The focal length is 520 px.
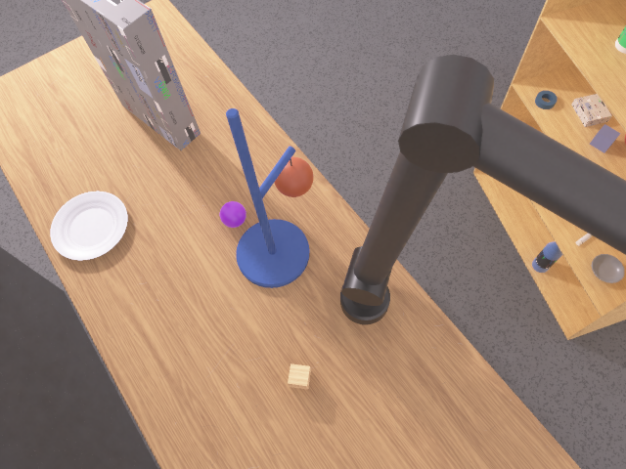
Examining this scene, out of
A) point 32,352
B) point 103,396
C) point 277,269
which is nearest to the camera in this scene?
point 277,269

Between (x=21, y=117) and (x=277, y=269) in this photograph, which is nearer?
(x=277, y=269)

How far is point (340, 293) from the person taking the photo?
87.7cm

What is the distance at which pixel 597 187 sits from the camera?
39.2 cm

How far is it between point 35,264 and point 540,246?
76.04 inches

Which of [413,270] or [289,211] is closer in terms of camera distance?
[289,211]

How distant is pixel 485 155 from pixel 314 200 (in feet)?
1.988

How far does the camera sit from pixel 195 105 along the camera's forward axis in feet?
3.654

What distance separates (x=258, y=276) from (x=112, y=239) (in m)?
0.289

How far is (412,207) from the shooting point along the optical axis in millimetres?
523

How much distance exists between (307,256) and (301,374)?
21.4cm

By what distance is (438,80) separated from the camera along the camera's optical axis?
0.404 m

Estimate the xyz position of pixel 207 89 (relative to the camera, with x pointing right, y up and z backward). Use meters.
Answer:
(-0.231, 0.319, -1.131)

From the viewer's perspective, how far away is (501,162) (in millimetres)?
402

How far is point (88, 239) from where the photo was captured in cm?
97.8

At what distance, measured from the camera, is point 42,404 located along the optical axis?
1173mm

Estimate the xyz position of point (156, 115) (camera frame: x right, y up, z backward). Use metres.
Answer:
(-0.304, 0.230, -0.998)
